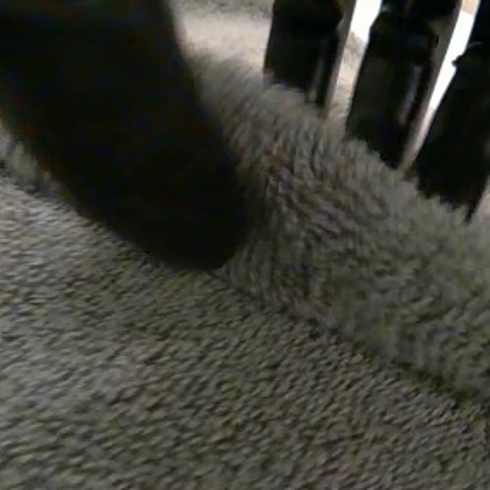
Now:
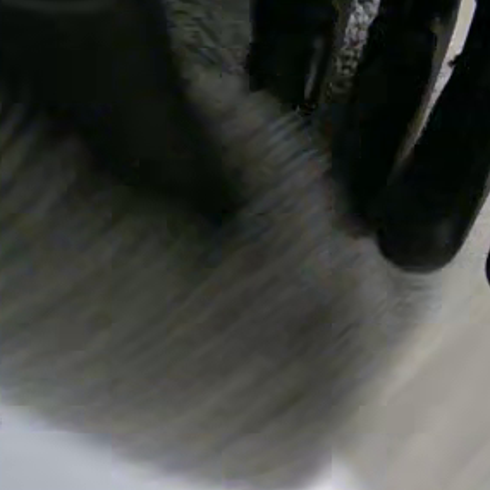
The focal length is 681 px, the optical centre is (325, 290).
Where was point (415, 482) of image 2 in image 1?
out of view
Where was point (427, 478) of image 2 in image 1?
out of view
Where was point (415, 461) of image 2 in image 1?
out of view
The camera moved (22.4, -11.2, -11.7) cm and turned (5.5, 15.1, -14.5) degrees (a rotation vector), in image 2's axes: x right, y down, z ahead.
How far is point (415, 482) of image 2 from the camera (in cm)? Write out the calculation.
In image 1: out of view, so can't triangulate
Depth ≈ 63.4 cm
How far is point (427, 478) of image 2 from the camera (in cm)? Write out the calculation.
In image 1: out of view, so can't triangulate
Depth ≈ 62.7 cm
